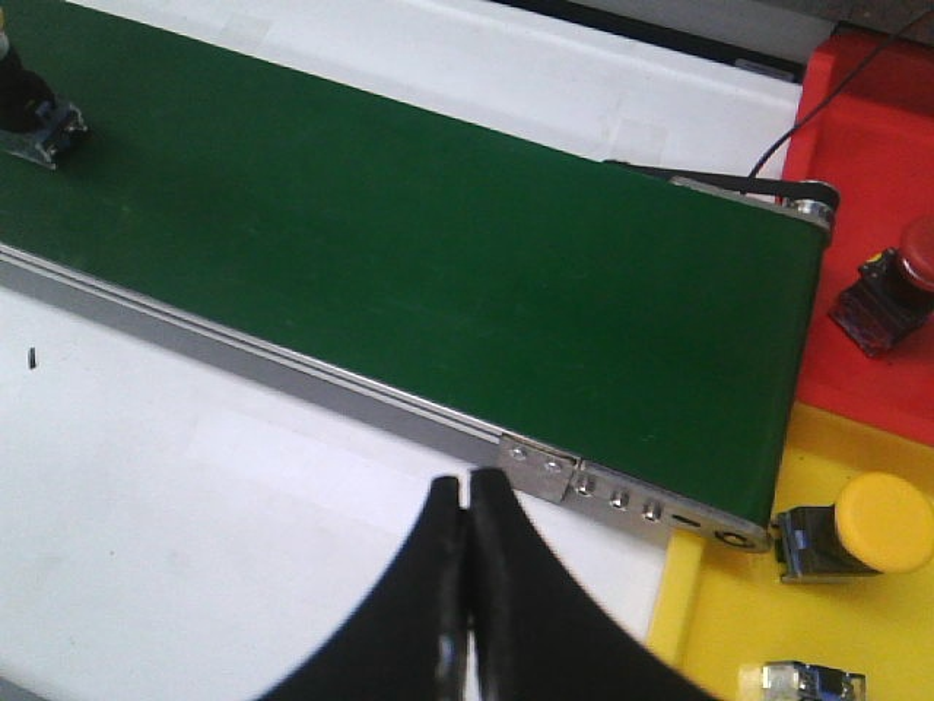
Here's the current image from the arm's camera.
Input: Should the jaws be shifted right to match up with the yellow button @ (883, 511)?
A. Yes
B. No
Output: A.
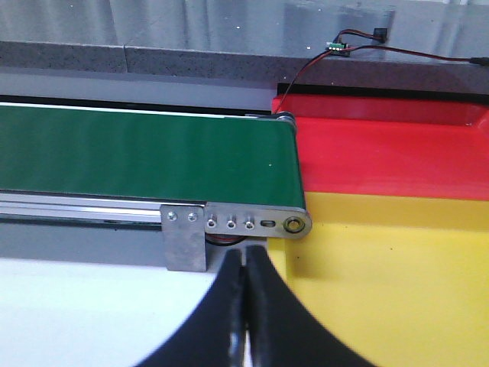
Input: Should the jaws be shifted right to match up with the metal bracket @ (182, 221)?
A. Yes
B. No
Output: B.
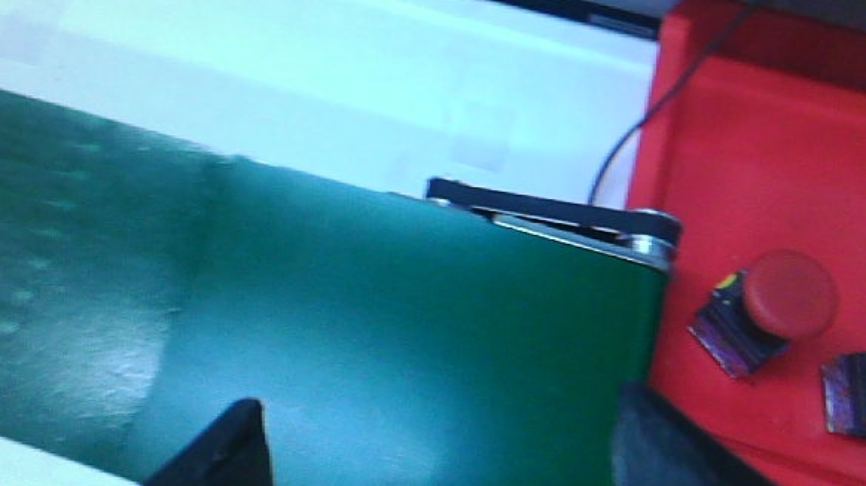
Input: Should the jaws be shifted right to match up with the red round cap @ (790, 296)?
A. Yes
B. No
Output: A.
